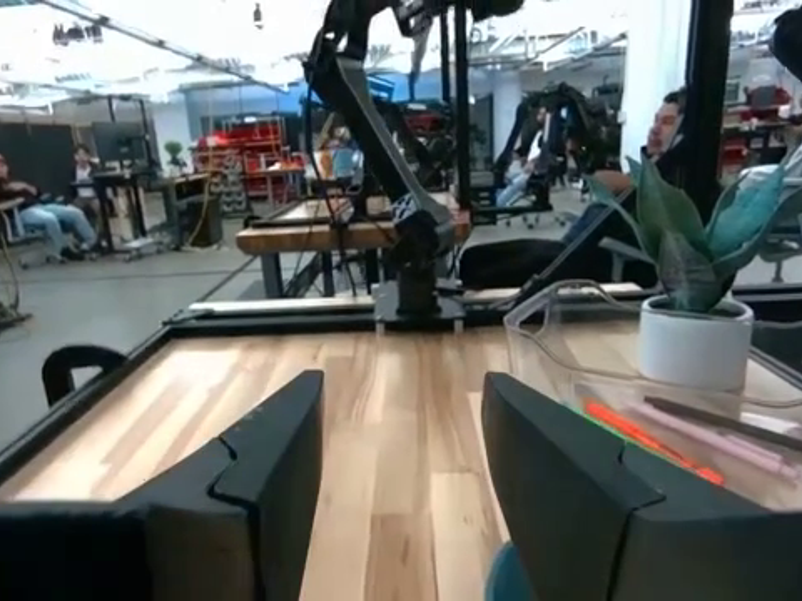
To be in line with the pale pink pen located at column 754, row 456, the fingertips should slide 30.0cm to the right.
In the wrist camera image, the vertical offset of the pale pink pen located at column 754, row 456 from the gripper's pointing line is 20.3cm down.
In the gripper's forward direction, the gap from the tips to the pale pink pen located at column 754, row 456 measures 26.4cm.
